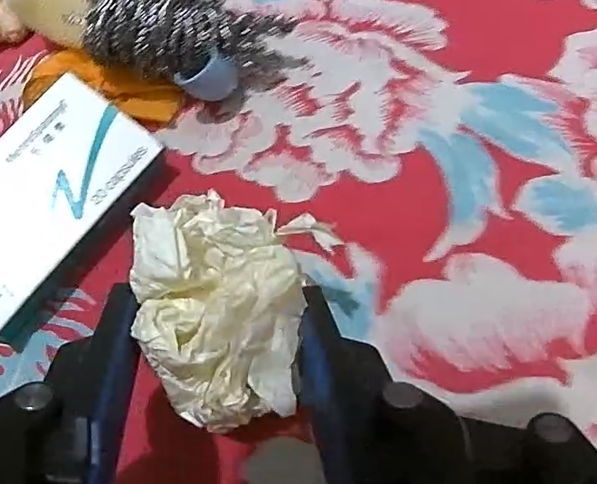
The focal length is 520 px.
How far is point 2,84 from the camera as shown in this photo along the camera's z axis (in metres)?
0.237

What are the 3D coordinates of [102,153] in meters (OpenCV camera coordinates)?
(-0.065, -0.029, 0.162)

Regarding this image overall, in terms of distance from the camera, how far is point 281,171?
176mm

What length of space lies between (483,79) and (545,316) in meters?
0.094

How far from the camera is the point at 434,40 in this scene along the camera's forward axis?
197 mm

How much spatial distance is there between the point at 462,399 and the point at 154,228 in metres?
0.091

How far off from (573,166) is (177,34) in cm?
14.8

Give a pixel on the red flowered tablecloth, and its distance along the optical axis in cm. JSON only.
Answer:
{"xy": [516, 115], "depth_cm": 17.2}

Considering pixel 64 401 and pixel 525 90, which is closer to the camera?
pixel 64 401

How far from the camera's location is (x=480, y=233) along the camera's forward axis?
0.153 metres

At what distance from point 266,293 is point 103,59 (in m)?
0.125

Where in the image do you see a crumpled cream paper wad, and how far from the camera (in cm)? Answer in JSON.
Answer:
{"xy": [205, 275], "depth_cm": 11.0}

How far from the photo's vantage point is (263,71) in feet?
0.664

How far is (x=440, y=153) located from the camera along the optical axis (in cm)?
16.9

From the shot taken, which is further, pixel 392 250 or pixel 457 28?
pixel 457 28

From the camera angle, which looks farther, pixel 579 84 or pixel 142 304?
pixel 579 84

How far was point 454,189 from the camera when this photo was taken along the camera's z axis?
0.162 metres

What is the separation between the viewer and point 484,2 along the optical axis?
20.4cm

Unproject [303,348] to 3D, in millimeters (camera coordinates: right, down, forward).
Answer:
(2, 24, 113)
